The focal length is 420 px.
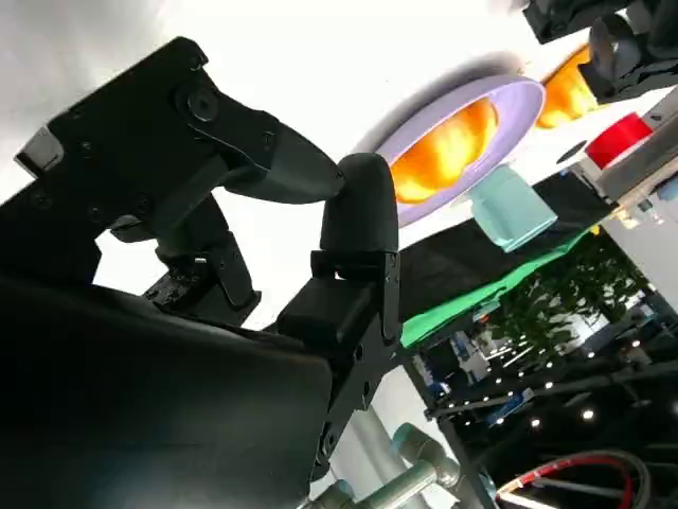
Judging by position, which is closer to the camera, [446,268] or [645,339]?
[446,268]

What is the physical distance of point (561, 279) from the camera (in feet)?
12.316

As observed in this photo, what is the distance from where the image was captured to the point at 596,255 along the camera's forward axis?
3.538m

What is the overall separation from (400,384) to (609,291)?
2.589 meters

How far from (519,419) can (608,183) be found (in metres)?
4.528

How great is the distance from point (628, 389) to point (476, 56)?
5.649 m

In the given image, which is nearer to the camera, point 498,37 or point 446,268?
point 498,37

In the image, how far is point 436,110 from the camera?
0.281 meters

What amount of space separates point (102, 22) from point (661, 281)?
2.824 m

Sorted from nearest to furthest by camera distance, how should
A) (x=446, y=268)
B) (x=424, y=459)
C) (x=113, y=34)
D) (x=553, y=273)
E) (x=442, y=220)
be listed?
1. (x=113, y=34)
2. (x=442, y=220)
3. (x=446, y=268)
4. (x=424, y=459)
5. (x=553, y=273)

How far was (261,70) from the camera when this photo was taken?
0.201 metres

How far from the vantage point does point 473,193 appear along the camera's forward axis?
1.786ft

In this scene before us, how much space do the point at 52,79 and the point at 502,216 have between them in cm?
48.2

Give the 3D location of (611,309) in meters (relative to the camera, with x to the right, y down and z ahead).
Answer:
(2.537, 0.468, 3.833)

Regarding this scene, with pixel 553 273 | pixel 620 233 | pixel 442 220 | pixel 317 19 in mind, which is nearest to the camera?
pixel 317 19

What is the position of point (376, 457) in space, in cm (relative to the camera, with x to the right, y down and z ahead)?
(18.3, 97.9, 203.4)

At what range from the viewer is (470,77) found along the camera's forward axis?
0.983 feet

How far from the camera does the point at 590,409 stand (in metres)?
4.930

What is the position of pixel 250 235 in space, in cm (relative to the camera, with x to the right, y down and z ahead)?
(-7.3, -1.9, 34.0)

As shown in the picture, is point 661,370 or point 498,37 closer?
point 498,37

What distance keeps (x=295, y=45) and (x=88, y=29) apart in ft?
0.289

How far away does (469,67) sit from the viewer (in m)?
0.287

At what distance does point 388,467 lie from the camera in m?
2.000
